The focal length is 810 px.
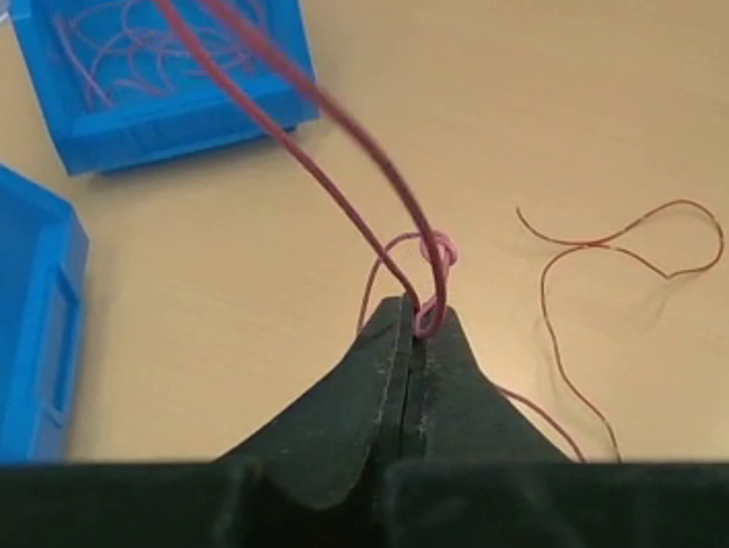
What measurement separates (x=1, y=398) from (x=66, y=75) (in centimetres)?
19.3

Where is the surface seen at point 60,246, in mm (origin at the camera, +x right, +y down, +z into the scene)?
(-151, -14, 419)

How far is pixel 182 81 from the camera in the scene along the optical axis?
55.7 centimetres

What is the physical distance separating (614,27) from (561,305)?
256 millimetres

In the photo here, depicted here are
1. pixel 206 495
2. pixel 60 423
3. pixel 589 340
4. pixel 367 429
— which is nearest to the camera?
pixel 206 495

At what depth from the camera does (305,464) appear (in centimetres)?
7.7

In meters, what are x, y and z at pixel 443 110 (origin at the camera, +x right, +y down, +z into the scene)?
(0.054, -0.111, 0.541)

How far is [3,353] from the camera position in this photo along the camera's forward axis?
0.447 meters

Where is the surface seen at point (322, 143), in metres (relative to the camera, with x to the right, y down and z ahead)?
(-0.027, -0.085, 0.528)

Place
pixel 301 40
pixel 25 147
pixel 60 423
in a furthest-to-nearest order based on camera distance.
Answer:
pixel 25 147, pixel 301 40, pixel 60 423

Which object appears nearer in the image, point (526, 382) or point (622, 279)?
point (526, 382)

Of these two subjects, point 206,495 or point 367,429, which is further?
point 367,429

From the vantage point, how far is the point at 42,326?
1.294ft

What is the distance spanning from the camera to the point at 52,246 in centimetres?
41.9

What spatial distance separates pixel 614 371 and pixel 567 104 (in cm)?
20.5

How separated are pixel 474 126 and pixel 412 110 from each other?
0.044m

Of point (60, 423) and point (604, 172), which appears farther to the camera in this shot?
point (604, 172)

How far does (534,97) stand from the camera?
544mm

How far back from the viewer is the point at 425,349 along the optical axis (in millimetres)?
116

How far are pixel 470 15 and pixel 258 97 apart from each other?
8.06 inches

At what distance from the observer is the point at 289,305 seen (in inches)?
18.04

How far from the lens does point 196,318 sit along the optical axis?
0.457m

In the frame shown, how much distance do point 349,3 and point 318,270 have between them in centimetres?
24.8
